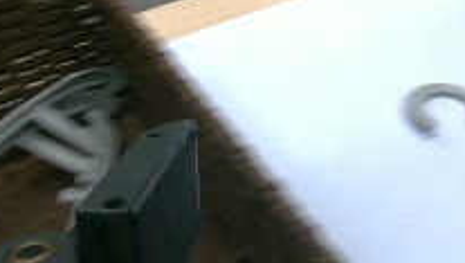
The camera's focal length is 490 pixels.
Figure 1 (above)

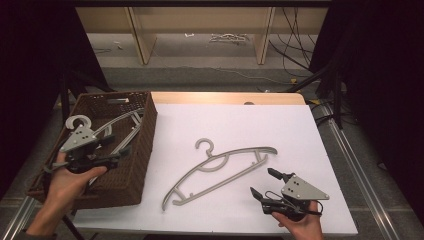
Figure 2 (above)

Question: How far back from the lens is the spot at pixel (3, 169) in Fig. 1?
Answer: 0.367 m.

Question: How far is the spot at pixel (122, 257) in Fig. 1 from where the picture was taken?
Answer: 0.074 m.

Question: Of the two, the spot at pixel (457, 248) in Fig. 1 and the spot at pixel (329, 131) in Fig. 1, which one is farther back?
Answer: The spot at pixel (329, 131) in Fig. 1.

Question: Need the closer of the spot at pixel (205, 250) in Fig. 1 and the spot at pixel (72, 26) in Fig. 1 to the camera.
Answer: The spot at pixel (205, 250) in Fig. 1.

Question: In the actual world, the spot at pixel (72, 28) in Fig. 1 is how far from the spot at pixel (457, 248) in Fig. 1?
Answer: 0.295 m.

